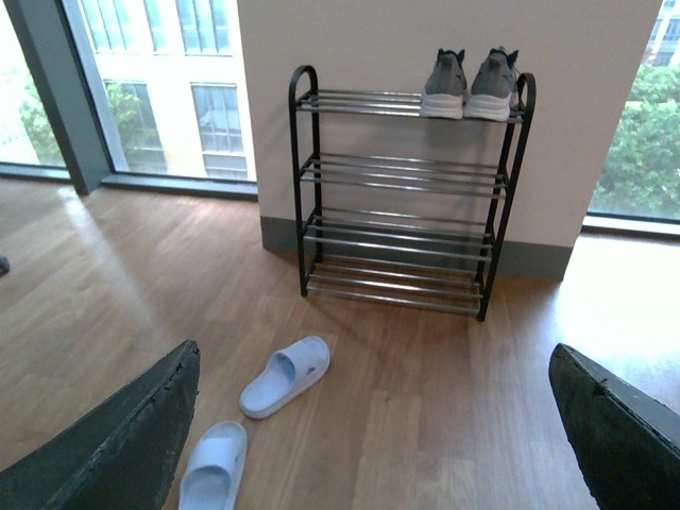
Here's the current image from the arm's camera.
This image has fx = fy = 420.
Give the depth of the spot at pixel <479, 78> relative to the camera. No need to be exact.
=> 74 centimetres
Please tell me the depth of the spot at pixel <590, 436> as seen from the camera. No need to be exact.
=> 8 centimetres
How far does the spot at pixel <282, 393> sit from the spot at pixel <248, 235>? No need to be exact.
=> 65 centimetres
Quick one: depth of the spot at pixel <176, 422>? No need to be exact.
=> 9 centimetres
